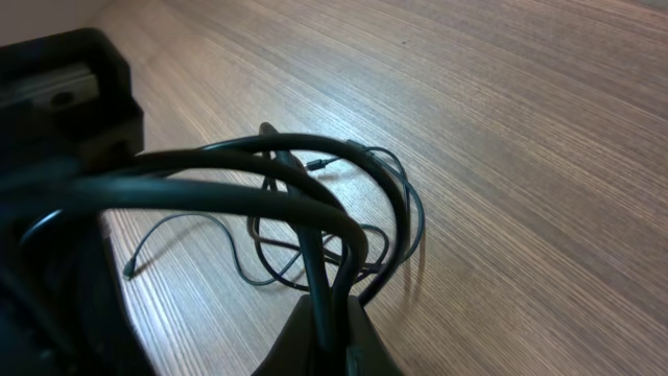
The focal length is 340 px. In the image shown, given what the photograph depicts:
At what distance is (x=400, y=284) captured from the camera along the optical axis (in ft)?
0.898

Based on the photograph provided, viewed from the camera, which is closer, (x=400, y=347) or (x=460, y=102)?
(x=400, y=347)

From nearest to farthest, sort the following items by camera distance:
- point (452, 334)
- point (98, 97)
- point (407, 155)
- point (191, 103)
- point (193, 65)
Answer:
point (98, 97) → point (452, 334) → point (407, 155) → point (191, 103) → point (193, 65)

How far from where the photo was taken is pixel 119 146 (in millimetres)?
115

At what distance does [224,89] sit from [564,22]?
0.380 metres

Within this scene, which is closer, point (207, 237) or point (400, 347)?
point (400, 347)

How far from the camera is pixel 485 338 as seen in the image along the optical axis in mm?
240

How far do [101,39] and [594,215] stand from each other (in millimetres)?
309

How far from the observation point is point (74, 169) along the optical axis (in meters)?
0.082

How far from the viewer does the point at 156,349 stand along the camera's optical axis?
322 mm

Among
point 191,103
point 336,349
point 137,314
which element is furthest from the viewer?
point 191,103

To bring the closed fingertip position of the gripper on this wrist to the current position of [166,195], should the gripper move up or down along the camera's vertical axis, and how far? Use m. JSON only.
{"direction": "up", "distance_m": 0.033}

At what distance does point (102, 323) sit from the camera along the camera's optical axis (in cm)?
8.2

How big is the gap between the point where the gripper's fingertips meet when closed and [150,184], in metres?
0.060

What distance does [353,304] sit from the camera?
0.085m

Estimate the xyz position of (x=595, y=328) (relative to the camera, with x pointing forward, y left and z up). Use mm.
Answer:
(223, -176, -94)

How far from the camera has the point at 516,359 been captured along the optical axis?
0.754 feet

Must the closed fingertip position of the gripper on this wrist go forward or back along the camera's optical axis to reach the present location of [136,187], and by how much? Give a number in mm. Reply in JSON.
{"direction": "back", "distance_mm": 40}

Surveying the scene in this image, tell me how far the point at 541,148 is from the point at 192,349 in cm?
35.4

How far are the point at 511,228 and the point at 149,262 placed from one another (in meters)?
0.358

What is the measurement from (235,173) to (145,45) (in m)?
0.343

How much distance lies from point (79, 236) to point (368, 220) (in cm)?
24.3

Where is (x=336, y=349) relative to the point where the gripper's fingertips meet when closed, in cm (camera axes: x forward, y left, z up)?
(-1.8, -0.2, -0.2)

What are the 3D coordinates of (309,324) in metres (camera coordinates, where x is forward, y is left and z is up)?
(0.075, 0.005, -0.030)

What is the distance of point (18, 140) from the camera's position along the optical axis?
78 mm

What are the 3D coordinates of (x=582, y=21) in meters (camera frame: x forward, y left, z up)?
(0.312, -0.235, 0.154)

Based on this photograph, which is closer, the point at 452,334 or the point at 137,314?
the point at 452,334
